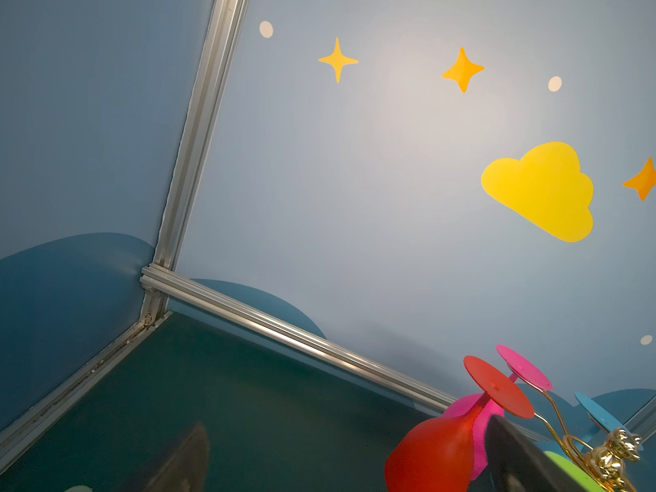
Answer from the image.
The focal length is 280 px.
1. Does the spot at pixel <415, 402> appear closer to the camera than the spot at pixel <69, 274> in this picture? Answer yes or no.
no
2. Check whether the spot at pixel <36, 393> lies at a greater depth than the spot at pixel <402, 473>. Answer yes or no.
yes
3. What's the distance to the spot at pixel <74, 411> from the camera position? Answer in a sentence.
That's 355 millimeters.
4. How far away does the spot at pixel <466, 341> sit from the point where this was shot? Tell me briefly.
Approximately 600 millimeters.
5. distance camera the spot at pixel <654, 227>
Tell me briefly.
Roughly 507 millimeters from the viewpoint.
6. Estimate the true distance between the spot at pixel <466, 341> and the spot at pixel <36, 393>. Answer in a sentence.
That's roughly 730 millimeters.
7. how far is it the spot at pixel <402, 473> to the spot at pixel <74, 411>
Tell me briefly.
About 413 millimeters, straight-line.
